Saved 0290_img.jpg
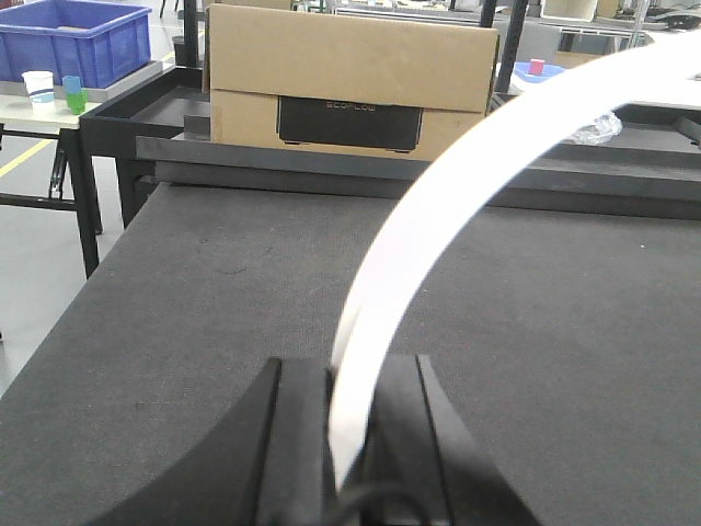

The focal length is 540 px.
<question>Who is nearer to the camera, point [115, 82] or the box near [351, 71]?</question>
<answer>the box near [351, 71]</answer>
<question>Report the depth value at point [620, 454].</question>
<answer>~499mm</answer>
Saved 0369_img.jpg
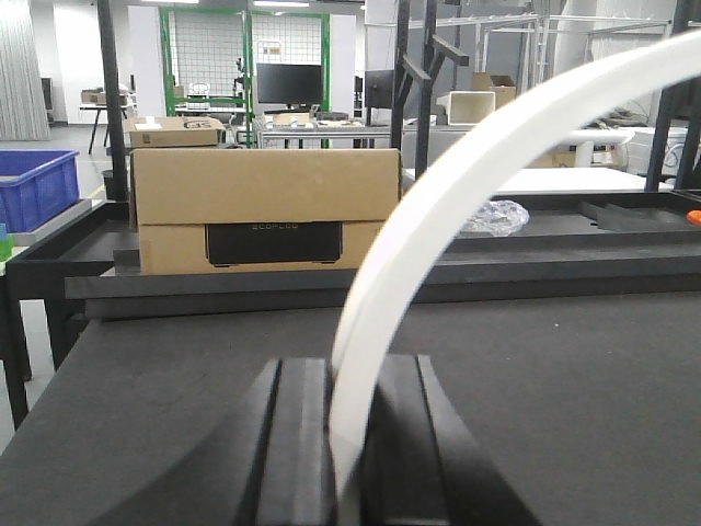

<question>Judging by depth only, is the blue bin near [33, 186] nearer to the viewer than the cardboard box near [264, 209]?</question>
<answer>no</answer>
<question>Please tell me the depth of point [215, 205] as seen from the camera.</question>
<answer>~922mm</answer>
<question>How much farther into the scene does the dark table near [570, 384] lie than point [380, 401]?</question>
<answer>~673mm</answer>
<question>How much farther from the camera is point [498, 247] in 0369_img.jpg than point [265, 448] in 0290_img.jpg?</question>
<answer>1180mm</answer>
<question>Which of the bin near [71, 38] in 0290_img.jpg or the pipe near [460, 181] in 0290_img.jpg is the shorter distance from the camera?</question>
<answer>the pipe</answer>
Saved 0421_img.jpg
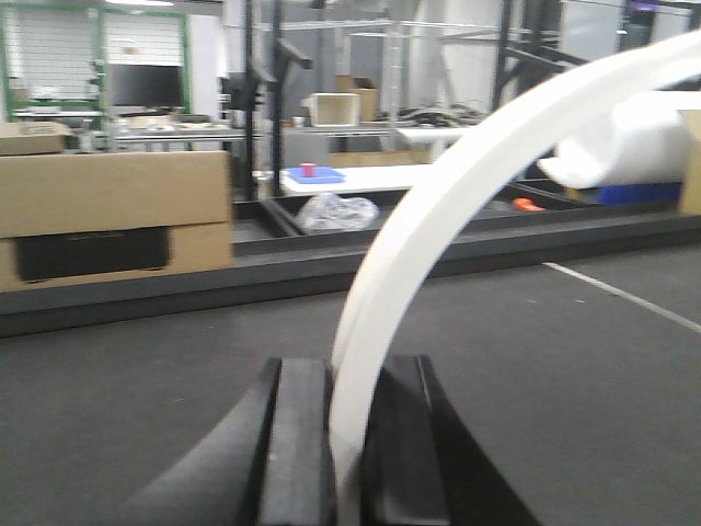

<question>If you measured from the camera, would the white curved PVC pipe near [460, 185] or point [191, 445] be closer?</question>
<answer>the white curved PVC pipe near [460, 185]</answer>
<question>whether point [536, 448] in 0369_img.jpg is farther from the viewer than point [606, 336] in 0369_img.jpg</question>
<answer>no</answer>
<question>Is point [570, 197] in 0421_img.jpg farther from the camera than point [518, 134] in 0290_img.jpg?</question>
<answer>yes</answer>
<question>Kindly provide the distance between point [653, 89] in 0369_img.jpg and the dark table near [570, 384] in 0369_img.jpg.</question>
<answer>~762mm</answer>
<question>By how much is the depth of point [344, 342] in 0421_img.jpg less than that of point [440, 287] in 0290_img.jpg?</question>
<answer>612mm</answer>
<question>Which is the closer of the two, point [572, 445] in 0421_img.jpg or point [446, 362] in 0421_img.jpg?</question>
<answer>point [572, 445] in 0421_img.jpg</answer>
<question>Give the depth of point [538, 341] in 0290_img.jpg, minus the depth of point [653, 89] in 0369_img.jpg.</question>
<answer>543mm</answer>
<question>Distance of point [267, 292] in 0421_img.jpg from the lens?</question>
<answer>~1009mm</answer>
